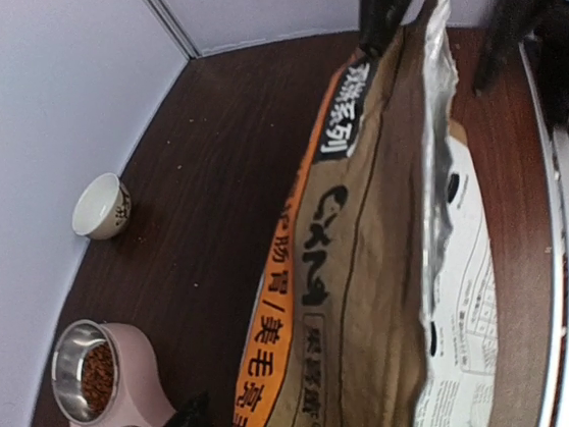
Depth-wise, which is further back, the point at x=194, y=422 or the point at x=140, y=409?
the point at x=140, y=409

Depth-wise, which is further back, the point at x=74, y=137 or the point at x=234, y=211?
the point at x=74, y=137

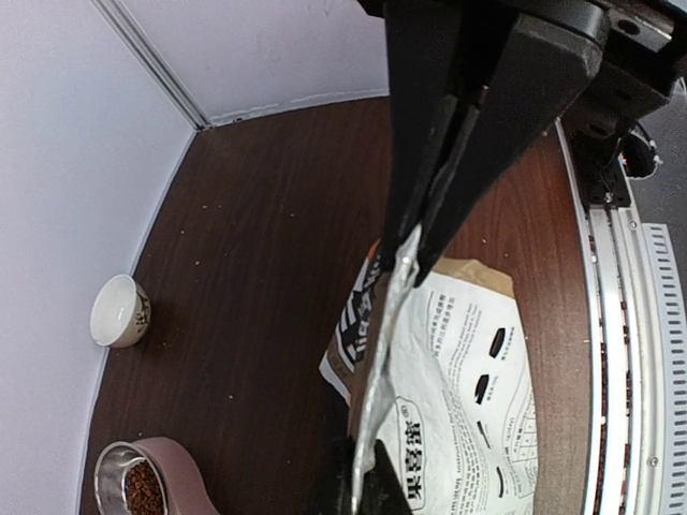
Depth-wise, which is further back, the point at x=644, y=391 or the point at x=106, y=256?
the point at x=106, y=256

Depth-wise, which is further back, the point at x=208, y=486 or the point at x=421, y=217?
the point at x=208, y=486

